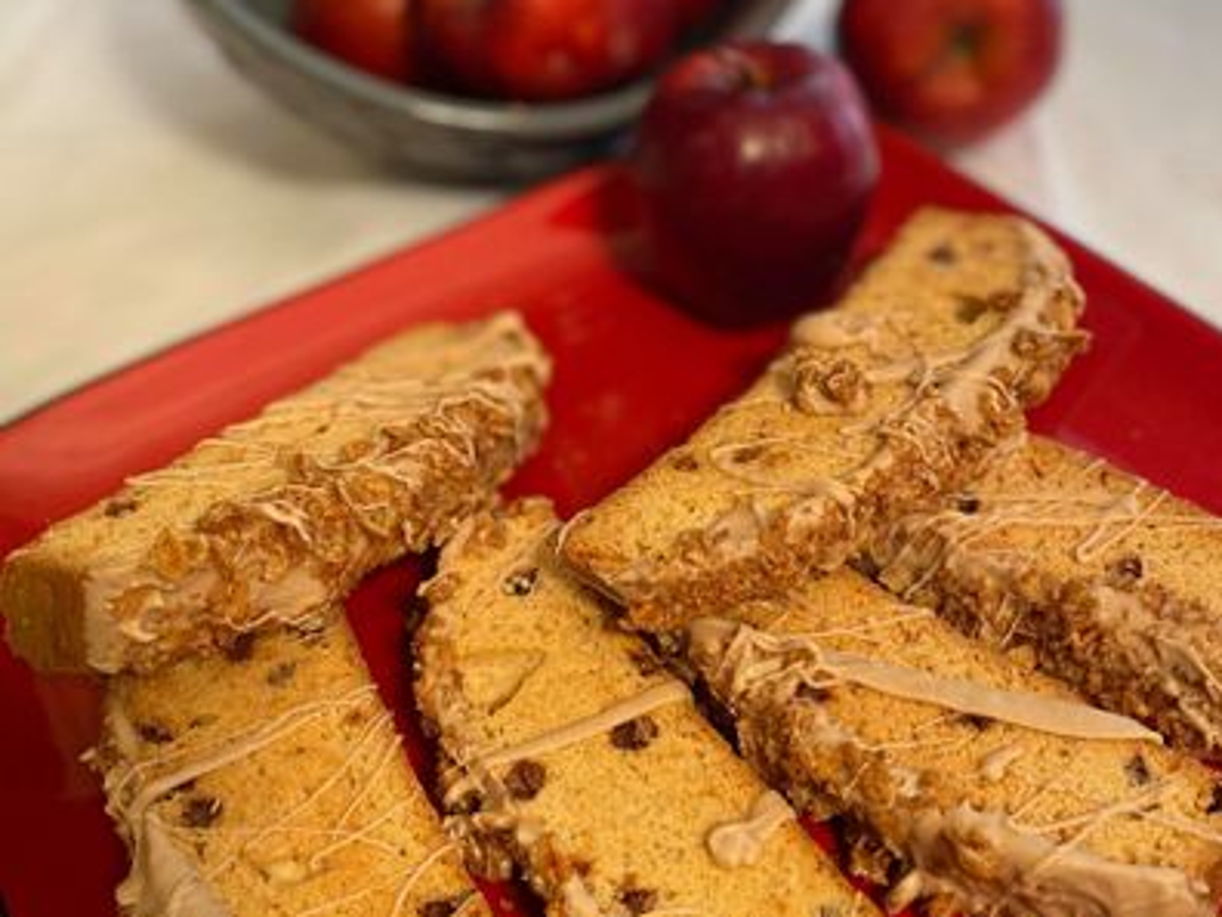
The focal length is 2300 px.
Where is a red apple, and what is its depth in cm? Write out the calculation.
Pixel: (754, 177)
Opposite edges: (726, 322), (779, 41)
Span in the image = √((779 − 726)² + (322 − 41)²) = 286 px
Actual span ≈ 7.3 cm
Depth = focal length × actual span ÷ span in the image = 2300 × 7.3 ÷ 286 = 58.7 cm
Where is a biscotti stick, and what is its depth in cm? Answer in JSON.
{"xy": [646, 835], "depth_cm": 46.7}
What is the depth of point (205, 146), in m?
0.71
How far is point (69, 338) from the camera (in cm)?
64.0
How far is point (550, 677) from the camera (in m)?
0.49
